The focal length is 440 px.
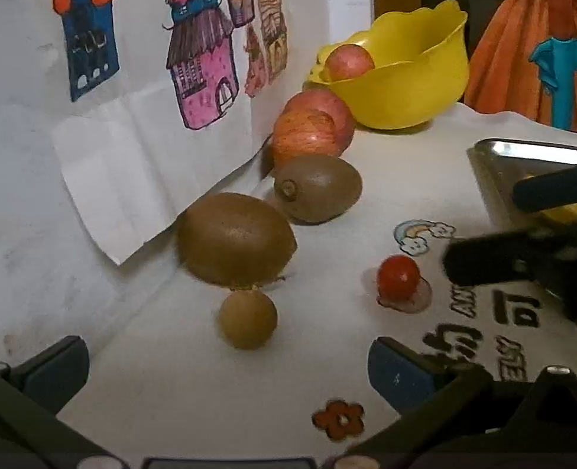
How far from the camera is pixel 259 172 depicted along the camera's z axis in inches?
14.40

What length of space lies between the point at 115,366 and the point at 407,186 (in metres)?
0.285

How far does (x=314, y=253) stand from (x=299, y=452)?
0.146 m

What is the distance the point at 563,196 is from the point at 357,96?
304 millimetres

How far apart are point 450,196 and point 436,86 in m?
0.156

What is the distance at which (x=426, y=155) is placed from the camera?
44.9 cm

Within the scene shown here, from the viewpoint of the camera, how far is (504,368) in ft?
0.626

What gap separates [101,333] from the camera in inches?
7.74

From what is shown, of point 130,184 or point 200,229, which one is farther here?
point 200,229

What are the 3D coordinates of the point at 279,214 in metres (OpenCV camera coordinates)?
(-0.005, -0.011, 0.250)

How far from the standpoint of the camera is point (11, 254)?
14.2cm

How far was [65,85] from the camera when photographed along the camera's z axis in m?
0.157

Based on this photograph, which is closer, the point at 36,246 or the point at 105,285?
the point at 36,246

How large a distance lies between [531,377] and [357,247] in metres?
0.143

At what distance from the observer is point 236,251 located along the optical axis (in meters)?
0.229

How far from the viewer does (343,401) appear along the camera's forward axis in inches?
7.01

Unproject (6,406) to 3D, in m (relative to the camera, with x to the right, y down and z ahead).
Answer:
(-0.054, 0.035, 0.068)

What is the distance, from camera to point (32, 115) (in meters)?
0.142

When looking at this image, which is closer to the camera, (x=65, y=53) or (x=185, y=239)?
(x=65, y=53)

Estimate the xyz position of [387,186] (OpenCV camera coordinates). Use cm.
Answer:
(8.7, -4.2, 37.7)

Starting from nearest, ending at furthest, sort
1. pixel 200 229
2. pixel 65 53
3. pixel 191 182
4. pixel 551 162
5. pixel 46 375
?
pixel 46 375, pixel 65 53, pixel 200 229, pixel 191 182, pixel 551 162

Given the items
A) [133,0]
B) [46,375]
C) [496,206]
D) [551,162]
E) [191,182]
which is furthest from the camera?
[551,162]

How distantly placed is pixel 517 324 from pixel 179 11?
26.0 centimetres
